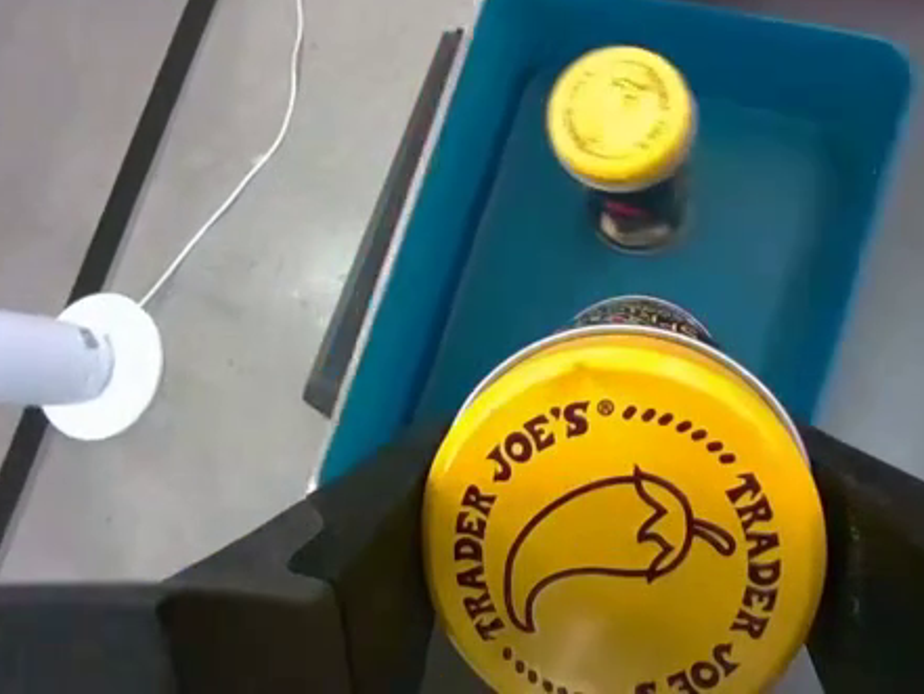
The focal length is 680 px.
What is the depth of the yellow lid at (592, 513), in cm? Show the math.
Real size ≈ 4.5 cm
Edges: (424, 513), (820, 513)
Apparent size = 820 - 424 = 396 px
Depth = focal length · real size / apparent size = 680 · 4.5 / 396 = 7.7 cm
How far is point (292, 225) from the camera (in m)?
1.326
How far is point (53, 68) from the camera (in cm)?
155.4
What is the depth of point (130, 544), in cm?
130.6
